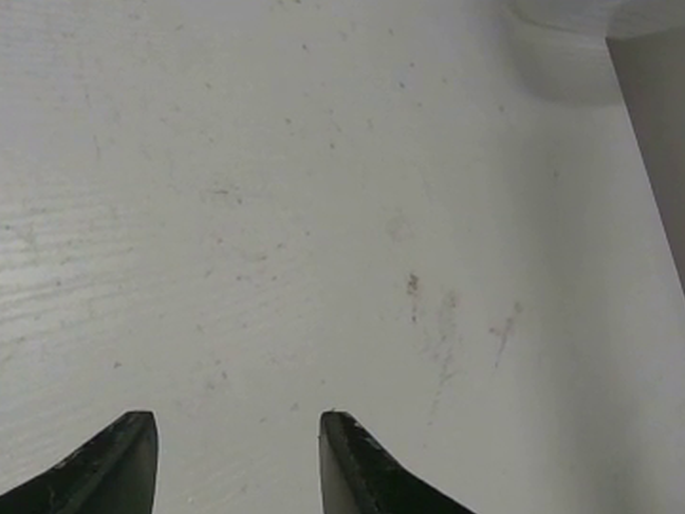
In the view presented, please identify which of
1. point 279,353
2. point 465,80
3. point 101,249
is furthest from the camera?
point 465,80

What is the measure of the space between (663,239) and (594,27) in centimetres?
18.2

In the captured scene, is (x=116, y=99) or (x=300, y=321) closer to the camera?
(x=116, y=99)

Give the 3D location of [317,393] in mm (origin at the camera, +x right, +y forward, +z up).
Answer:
(-10, 292, -55)

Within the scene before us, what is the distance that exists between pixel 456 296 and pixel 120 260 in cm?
19.8

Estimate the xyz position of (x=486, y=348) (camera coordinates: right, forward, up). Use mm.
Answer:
(75, 397, -49)

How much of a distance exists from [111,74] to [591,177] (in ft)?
1.308

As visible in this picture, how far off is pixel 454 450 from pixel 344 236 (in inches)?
4.55

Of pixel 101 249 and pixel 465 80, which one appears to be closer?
pixel 101 249

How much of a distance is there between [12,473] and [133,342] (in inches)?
2.30

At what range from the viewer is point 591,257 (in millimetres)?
529

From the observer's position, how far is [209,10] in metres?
0.306

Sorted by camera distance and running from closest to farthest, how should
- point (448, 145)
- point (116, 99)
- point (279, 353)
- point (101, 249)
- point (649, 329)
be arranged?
point (101, 249) → point (116, 99) → point (279, 353) → point (448, 145) → point (649, 329)

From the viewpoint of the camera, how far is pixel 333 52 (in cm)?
36.3

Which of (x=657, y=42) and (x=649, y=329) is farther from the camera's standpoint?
(x=657, y=42)

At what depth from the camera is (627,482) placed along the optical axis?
0.484 m

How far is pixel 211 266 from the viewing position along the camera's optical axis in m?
0.268

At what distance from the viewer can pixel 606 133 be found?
2.007 feet

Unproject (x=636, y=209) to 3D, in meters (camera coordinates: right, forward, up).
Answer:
(0.230, 0.619, 0.035)

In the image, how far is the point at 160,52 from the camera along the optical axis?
0.279 meters

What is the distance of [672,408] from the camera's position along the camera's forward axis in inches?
22.50

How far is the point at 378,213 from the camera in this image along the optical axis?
356mm

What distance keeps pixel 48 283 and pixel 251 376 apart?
84mm
